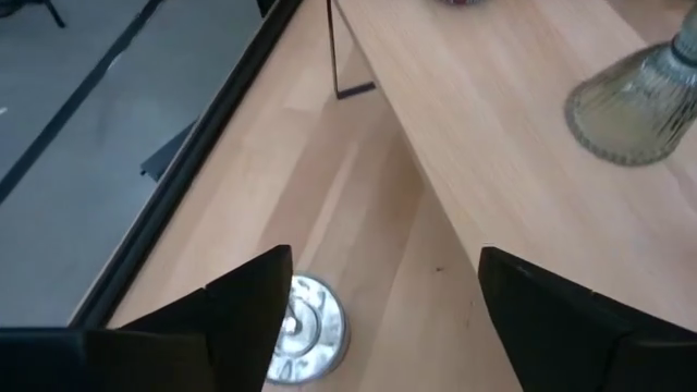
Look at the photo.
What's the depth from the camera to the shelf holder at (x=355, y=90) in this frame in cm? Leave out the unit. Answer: 43.2
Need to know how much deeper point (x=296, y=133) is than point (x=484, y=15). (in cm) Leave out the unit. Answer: 13.8
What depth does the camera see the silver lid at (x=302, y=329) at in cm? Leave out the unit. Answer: 24.4
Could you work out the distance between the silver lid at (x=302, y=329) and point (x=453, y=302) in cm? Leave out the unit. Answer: 15.4
